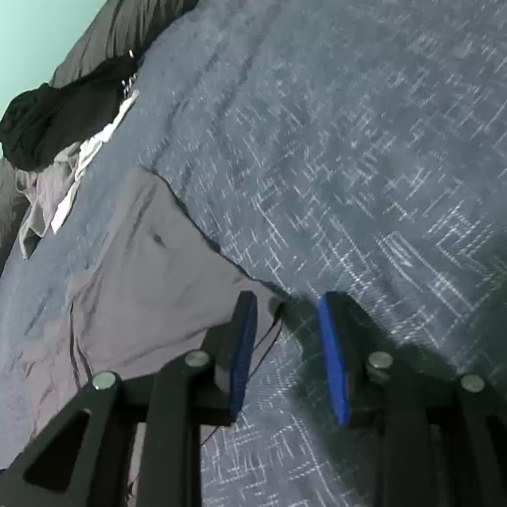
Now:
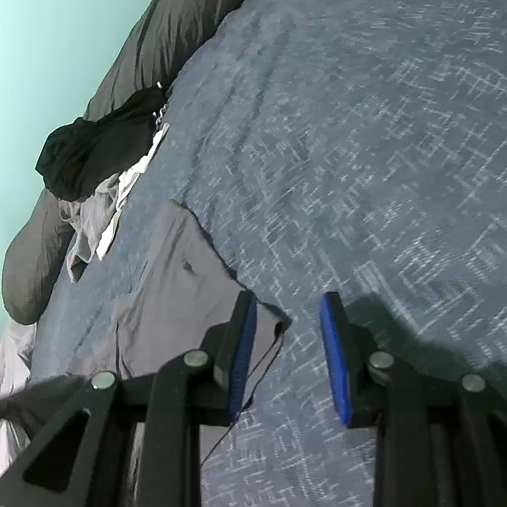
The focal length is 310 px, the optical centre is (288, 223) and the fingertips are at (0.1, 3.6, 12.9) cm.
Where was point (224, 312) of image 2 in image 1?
[204, 290]
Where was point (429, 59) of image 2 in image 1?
[449, 37]
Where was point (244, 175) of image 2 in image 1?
[229, 139]
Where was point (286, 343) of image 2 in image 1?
[287, 327]
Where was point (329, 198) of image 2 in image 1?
[337, 164]
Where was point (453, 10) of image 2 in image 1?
out of view
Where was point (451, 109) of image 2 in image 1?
[478, 83]
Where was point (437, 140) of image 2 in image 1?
[466, 111]
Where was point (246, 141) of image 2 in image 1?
[231, 105]
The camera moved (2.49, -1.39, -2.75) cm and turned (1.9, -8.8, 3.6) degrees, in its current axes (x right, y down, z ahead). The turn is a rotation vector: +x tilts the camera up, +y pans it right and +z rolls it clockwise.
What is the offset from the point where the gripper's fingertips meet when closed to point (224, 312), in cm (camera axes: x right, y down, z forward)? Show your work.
Same point in image 1: (204, 290)
Lens distortion: small
Corrected for the turn = (204, 290) rotated by (-1.9, 8.8, -3.6) degrees = (258, 302)
Parallax in x = 258 − 224 = 34 px
Pixels from centre = 258 − 288 = -30 px
Depth = (focal length × move right − pixels from centre × move ahead) / parallax = (310 × 2.49 − (-30) × (-2.75)) / 34 = (771.9 − 82.5) / 34 = 689.4 / 34 = 20.3 cm
Right of the camera ≈ -4.4 cm
Down from the camera ≈ 6.1 cm
From the fingertips = (right, down, depth) − fingertips = (-4.4, 6.1, 20.3) − (0.1, 3.6, 12.9) = (-4.5, 2.5, 7.4) cm
Is that point where the fingertips would close? no
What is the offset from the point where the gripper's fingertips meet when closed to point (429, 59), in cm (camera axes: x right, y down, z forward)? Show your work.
Same point in image 1: (449, 37)
Lens distortion: too large to triangulate
Depth ≈ 16.1 cm
Right of the camera ≈ 8.9 cm
Down from the camera ≈ -10.4 cm
From the fingertips = (right, down, depth) − fingertips = (8.9, -10.4, 16.1) − (0.1, 3.6, 12.9) = (8.8, -14.0, 3.2) cm
Is that point where the fingertips would close? no
